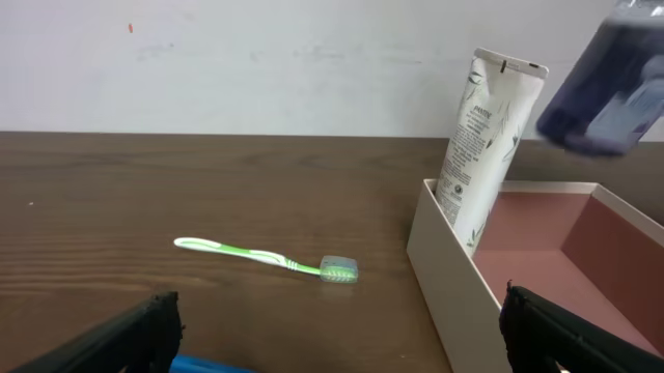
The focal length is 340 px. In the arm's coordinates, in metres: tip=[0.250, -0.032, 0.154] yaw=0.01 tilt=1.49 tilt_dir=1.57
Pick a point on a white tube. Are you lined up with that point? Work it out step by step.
White tube: at (505, 79)
Spot straight below the gripper: below the image
Gap right in the image ≈ 0.119 m
Gap up in the image ≈ 0.178 m
Image right, in the arm's axes = (cos(yaw), sin(yaw)) = (cos(0.01), sin(0.01)) = (1.000, 0.010)
Image up, in the arm's axes = (-sin(yaw), cos(yaw)) = (-0.010, 1.000)
Move = gap right × image right + gap up × image up = 0.119 × (1.000, 0.010) + 0.178 × (-0.010, 1.000) = (0.117, 0.179) m
New position = tip + move = (0.250, -0.032) + (0.117, 0.179) = (0.367, 0.147) m
Distance to move = √(0.117² + 0.179²) = 0.214 m
Lined up (within 0.02 m)? 0.214 ≥ 0.02, so no
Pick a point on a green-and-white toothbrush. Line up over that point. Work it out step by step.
Green-and-white toothbrush: at (337, 270)
Spot straight below the gripper: below the image
Gap right in the image ≈ 0.020 m
Gap up in the image ≈ 0.169 m
Image right, in the arm's axes = (cos(yaw), sin(yaw)) = (cos(0.01), sin(0.01)) = (1.000, 0.010)
Image up, in the arm's axes = (-sin(yaw), cos(yaw)) = (-0.010, 1.000)
Move = gap right × image right + gap up × image up = 0.020 × (1.000, 0.010) + 0.169 × (-0.010, 1.000) = (0.018, 0.169) m
New position = tip + move = (0.250, -0.032) + (0.018, 0.169) = (0.268, 0.137) m
Distance to move = √(0.018² + 0.169²) = 0.170 m
Already lined up (within 0.02 m)? 0.170 ≥ 0.02, so no
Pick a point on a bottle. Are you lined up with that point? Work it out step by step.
Bottle: at (605, 108)
Spot straight below the gripper: below the image
Gap right in the image ≈ 0.183 m
Gap up in the image ≈ 0.157 m
Image right, in the arm's axes = (cos(yaw), sin(yaw)) = (cos(0.01), sin(0.01)) = (1.000, 0.010)
Image up, in the arm's axes = (-sin(yaw), cos(yaw)) = (-0.010, 1.000)
Move = gap right × image right + gap up × image up = 0.183 × (1.000, 0.010) + 0.157 × (-0.010, 1.000) = (0.181, 0.159) m
New position = tip + move = (0.250, -0.032) + (0.181, 0.159) = (0.431, 0.127) m
Distance to move = √(0.181² + 0.159²) = 0.241 m
Lined up (within 0.02 m)? 0.241 ≥ 0.02, so no
